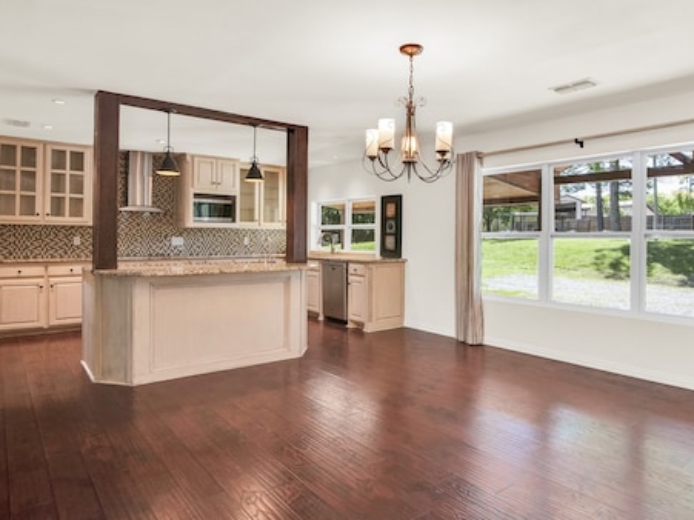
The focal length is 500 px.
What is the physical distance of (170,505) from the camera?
7.53 ft

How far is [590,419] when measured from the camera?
326cm

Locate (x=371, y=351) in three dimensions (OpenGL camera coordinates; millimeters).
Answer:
(282, -999, -5367)

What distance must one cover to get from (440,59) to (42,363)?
4566mm

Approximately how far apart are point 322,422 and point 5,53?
11.0ft

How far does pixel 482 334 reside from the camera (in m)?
5.65

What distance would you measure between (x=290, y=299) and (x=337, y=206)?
3.79 m

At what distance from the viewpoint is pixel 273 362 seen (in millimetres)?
4922

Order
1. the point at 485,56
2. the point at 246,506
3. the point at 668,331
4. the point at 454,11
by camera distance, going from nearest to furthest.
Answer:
the point at 246,506 → the point at 454,11 → the point at 485,56 → the point at 668,331

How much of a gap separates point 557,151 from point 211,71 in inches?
134

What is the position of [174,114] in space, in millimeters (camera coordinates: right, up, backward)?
(-1709, 1457, -5168)

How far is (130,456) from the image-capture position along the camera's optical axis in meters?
2.85

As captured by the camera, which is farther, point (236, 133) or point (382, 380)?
point (236, 133)

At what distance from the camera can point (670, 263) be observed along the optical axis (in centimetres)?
420

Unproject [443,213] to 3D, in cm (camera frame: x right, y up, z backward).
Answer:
(126, 60, -627)

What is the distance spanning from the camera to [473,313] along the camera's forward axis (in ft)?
18.6

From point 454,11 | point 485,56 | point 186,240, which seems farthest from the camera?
point 186,240

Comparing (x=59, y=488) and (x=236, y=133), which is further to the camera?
(x=236, y=133)

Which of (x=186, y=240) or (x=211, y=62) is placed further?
(x=186, y=240)

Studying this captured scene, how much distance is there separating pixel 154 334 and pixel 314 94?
2478mm

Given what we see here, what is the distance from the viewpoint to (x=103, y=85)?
431 cm

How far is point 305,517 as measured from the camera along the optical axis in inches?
85.0

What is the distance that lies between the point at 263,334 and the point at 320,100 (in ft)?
7.49
